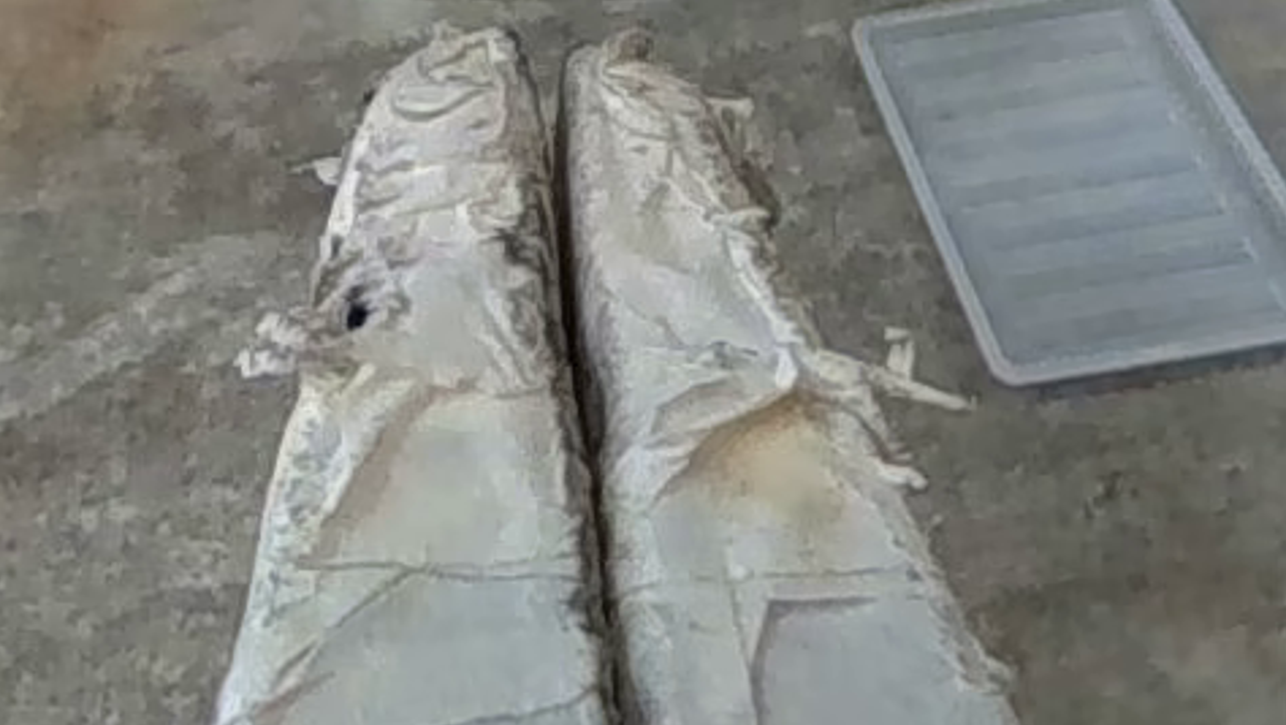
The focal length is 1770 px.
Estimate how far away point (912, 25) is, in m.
1.052
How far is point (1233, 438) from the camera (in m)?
0.839
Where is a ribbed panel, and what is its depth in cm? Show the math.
Position in the image: (1102, 180)
Endpoints: (937, 245), (1245, 117)
Apparent size = √((1245 − 937)² + (245 − 117)²) = 334 px
Physical size ≈ 18.9 cm
Depth = focal length × physical size / apparent size = 1770 × 18.9 / 334 = 100.2 cm
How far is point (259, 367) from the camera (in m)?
0.946
